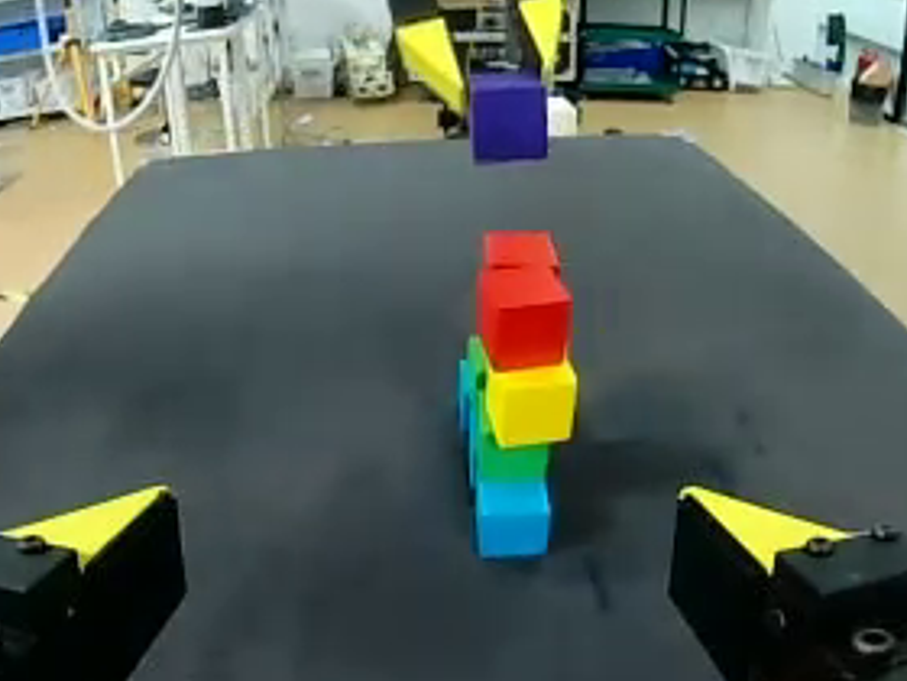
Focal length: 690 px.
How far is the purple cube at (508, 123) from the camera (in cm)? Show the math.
True size ≈ 3.4 cm
Edges: (505, 73), (511, 161)
Size in the image = √((511 - 505)² + (161 - 73)²) = 88 px
Distance from the camera = focal length × true size / size in the image = 690 × 3.4 / 88 = 26.7 cm
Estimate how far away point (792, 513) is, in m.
0.295
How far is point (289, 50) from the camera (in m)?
4.047
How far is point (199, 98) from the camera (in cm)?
373.0
